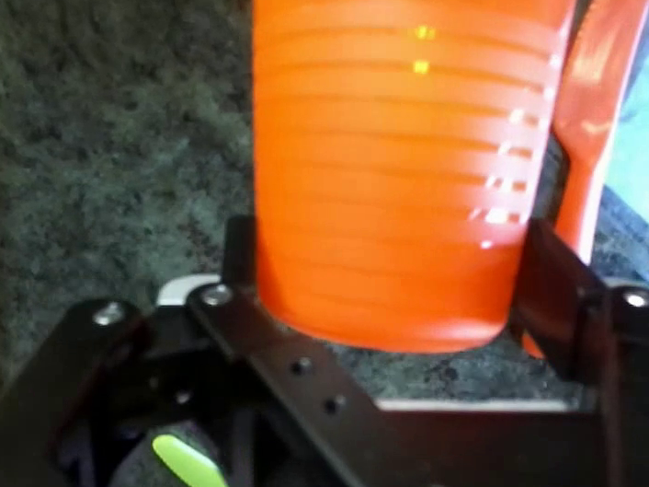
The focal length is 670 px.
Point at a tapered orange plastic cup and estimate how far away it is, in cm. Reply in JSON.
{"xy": [405, 129], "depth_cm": 12.6}
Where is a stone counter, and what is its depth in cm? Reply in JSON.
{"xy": [107, 83], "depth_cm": 21.4}
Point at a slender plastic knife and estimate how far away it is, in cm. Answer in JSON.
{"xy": [598, 73], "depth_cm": 22.2}
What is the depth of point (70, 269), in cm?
24.8
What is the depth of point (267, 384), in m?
0.091
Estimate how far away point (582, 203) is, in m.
0.246
